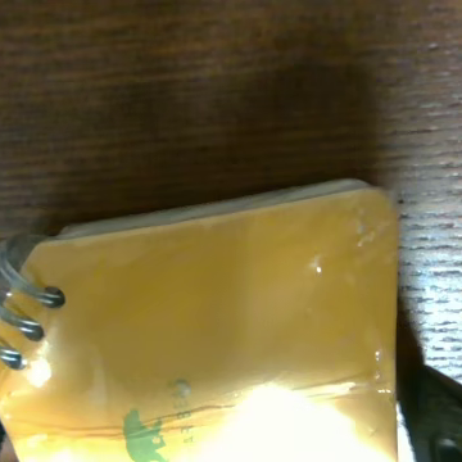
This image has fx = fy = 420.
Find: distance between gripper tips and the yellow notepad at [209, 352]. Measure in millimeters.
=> 26 mm
